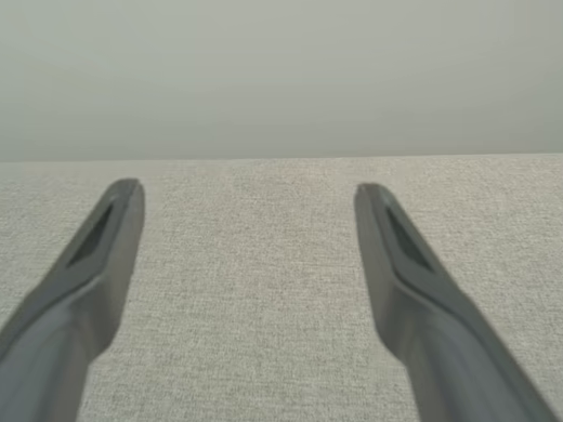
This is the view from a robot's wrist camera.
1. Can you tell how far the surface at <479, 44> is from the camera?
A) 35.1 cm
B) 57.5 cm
B
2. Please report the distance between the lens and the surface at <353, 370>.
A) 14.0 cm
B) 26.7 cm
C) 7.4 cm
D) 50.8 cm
B
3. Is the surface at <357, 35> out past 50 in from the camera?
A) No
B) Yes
A
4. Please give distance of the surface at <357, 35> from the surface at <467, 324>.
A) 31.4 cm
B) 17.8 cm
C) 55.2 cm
C
